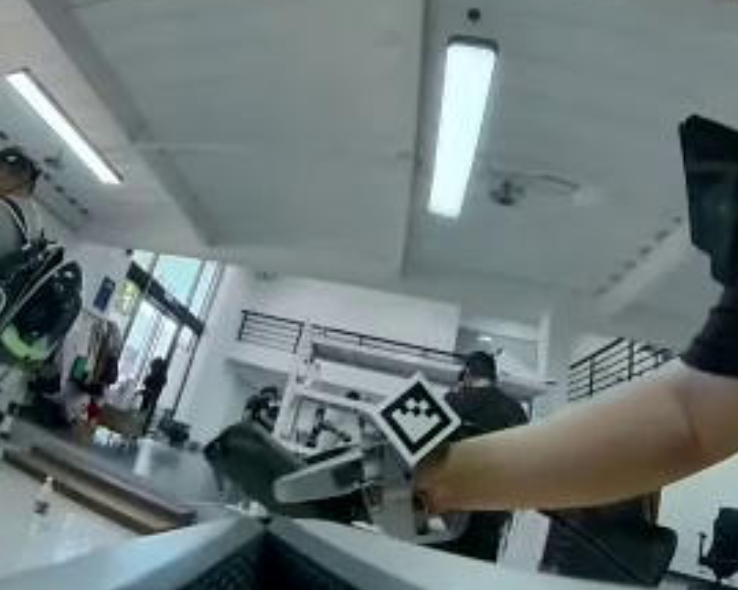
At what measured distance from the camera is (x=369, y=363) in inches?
136.02

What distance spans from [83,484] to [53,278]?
2832 millimetres

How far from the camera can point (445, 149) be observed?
2068 mm

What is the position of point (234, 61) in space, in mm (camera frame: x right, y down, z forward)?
(-709, -1353, 2123)

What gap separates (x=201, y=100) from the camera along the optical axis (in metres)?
2.434

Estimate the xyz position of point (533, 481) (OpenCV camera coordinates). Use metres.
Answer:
(0.167, 0.179, 0.391)

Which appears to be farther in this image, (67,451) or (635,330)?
(635,330)

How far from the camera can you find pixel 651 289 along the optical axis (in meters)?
3.532

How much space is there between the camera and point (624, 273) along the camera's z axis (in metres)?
3.392

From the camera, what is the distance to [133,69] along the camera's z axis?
7.213ft

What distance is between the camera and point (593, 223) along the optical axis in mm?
2916

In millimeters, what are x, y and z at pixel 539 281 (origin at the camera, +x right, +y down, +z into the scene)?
(1567, -131, 3864)

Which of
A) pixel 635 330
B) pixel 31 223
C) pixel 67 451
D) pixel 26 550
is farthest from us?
pixel 635 330

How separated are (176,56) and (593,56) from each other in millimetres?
2203

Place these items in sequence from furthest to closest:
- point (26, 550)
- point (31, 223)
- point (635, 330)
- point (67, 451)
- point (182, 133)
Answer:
1. point (635, 330)
2. point (67, 451)
3. point (182, 133)
4. point (26, 550)
5. point (31, 223)

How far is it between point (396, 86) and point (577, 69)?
91.0 centimetres

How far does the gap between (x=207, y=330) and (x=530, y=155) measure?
16.083 ft

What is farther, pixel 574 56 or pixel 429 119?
pixel 429 119

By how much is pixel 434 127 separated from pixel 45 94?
240.9 cm

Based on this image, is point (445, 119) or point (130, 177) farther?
point (130, 177)

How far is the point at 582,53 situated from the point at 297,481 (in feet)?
7.221

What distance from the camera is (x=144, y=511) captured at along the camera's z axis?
2790mm

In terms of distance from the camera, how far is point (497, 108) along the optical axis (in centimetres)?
219.8
